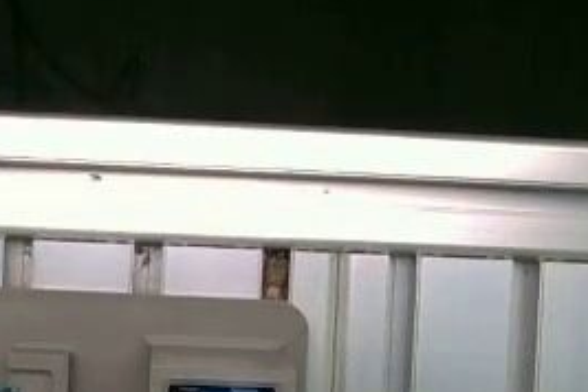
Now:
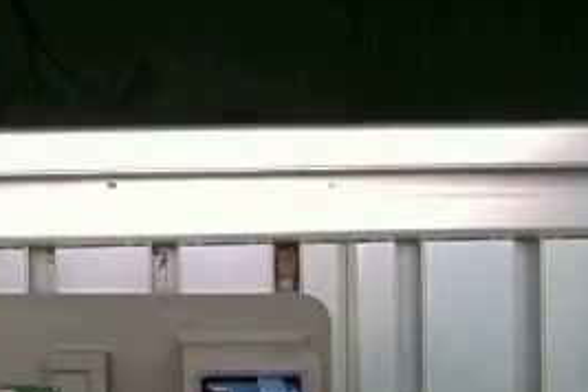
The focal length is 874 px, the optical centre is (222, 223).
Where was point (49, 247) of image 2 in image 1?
[27, 239]
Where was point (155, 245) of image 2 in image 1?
[138, 243]
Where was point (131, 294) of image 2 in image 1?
[110, 292]
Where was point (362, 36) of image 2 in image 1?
[354, 46]
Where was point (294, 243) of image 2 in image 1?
[284, 249]
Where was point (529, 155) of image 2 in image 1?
[534, 173]
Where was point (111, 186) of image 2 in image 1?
[95, 178]
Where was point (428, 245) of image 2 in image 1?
[424, 260]
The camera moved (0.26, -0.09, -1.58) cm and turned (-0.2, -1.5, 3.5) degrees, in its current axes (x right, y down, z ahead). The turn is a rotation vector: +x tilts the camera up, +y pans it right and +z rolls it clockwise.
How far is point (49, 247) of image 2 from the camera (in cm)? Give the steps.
Match in image 1: (27, 239)
Lens distortion: small
With the camera's turn undone = (27, 239) rotated by (0.2, 1.5, -3.5) degrees = (52, 247)
Parallax in x = 52 − 49 = 3 px, too small to triangulate
Estimated depth ≈ 28.6 cm
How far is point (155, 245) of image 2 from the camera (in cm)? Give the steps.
Match in image 1: (138, 243)
Lens distortion: small
With the camera's turn undone = (138, 243) rotated by (0.2, 1.5, -3.5) degrees = (162, 244)
Parallax in x = 162 − 155 = 7 px, too small to triangulate
Estimated depth ≈ 28.6 cm
